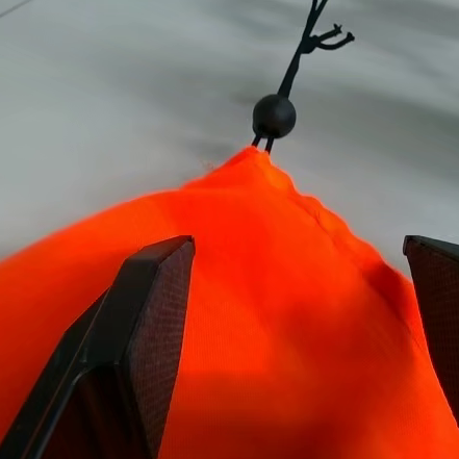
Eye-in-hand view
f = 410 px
What's the range from the camera to the small black bead near (x=275, y=115), in centimetres? Round it. Use a full sentence.
Answer:
Measured from the camera, the small black bead near (x=275, y=115) is 14 cm away.
Could a parallel gripper set to 4 cm close around the small black bead near (x=275, y=115)? Answer yes or no.
Answer:
yes
